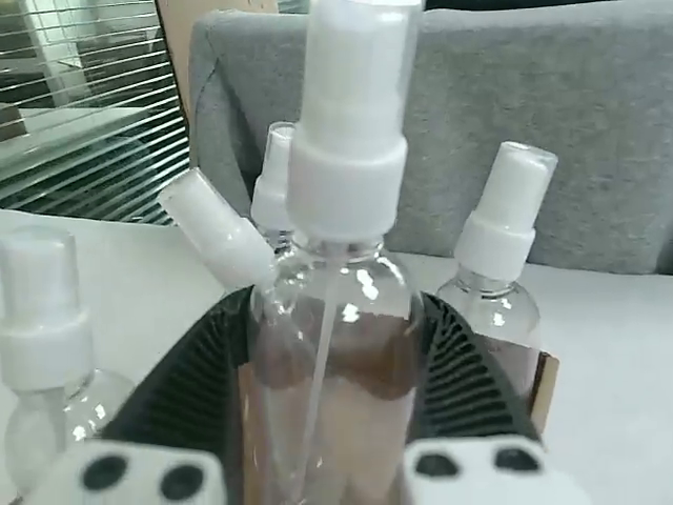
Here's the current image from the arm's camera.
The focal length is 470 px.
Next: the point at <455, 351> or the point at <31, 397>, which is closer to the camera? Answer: the point at <455, 351>
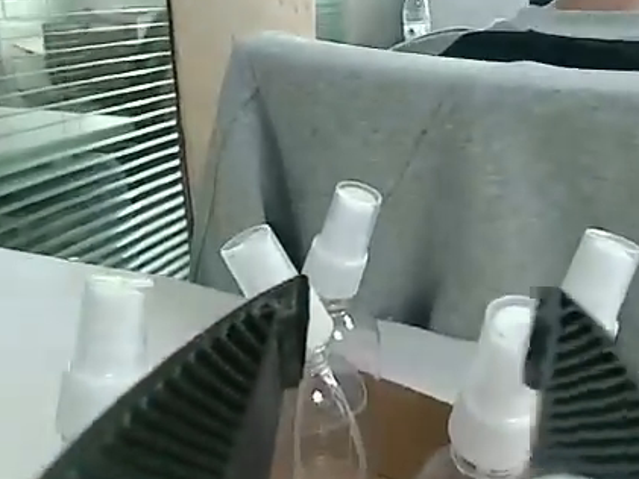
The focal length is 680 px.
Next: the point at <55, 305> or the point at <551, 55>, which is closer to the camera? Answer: the point at <551, 55>
